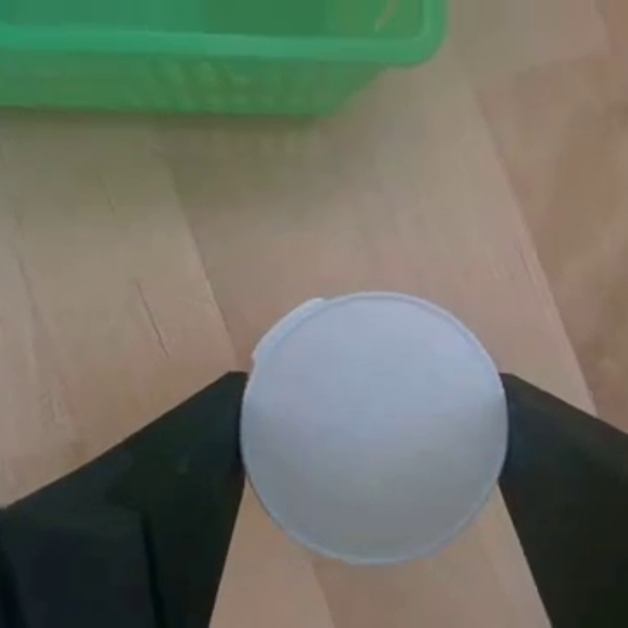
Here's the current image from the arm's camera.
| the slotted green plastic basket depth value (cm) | 10.6 |
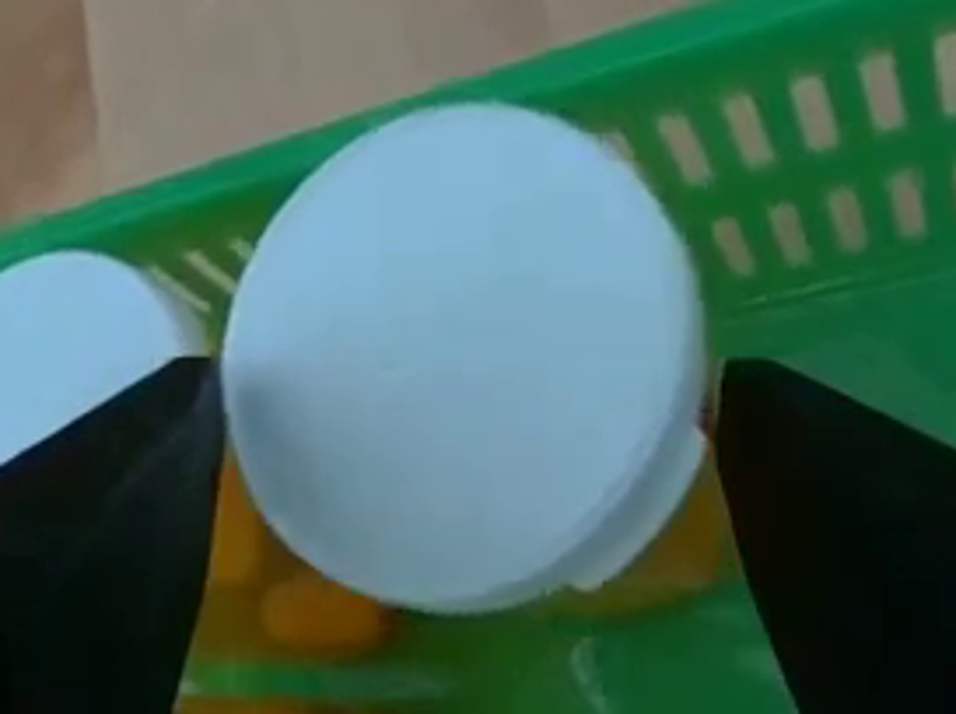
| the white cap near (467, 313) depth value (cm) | 10.2 |
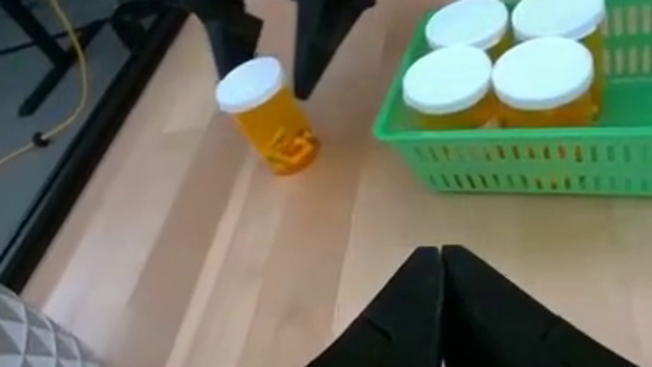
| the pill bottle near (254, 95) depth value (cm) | 33.7 |
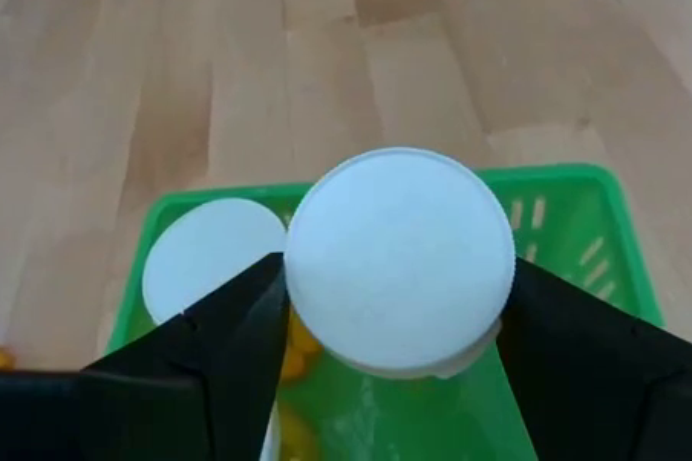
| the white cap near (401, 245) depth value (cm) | 9.8 |
